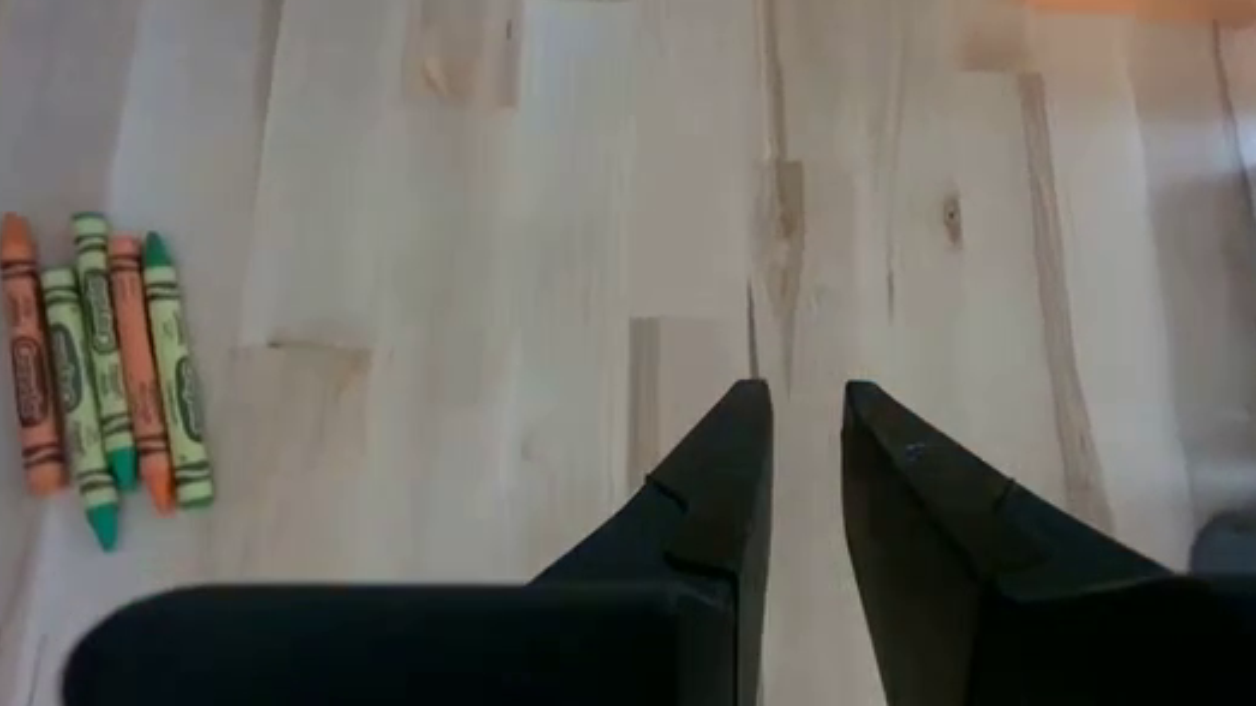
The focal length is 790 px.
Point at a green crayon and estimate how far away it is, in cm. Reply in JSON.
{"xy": [92, 234], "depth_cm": 25.4}
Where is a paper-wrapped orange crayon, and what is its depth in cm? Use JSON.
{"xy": [140, 378], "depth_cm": 24.7}
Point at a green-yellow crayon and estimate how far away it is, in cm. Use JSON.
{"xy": [61, 296], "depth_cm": 24.8}
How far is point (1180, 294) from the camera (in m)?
0.33
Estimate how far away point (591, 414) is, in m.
0.27
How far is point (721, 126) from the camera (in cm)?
30.7
